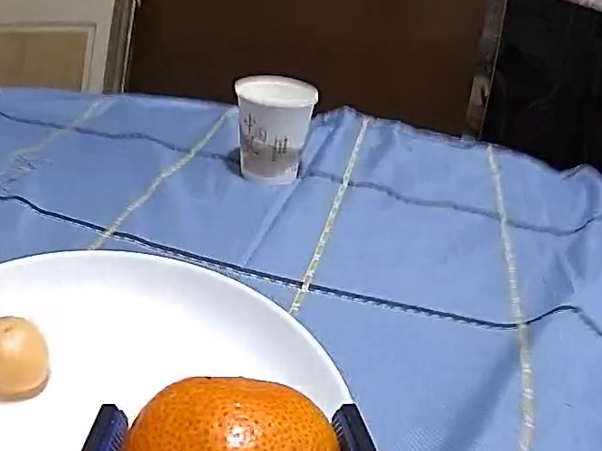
Is the cup narrow enough to fit in the gripper, which opens to 10 cm? Return a boolean. True
Taking the white plate at (129,324) as the fixed target, in which direction, right or left, must the cup travel within the frame? Left.
Should the cup go down or up in the frame in order to reach the white plate at (129,324)? Down.
